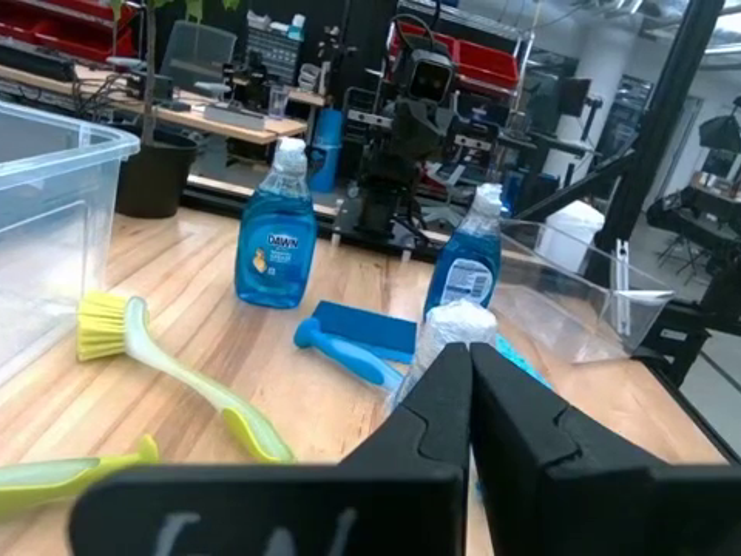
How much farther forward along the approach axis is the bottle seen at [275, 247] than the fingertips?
37.2 cm
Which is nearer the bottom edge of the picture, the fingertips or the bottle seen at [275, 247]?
the fingertips
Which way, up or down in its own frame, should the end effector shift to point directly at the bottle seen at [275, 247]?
down
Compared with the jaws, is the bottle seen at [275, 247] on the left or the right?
left
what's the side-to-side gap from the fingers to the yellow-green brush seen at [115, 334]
left by 23.7 cm
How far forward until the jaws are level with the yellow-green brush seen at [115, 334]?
22.9 cm
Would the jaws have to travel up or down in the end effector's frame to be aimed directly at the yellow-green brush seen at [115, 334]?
down
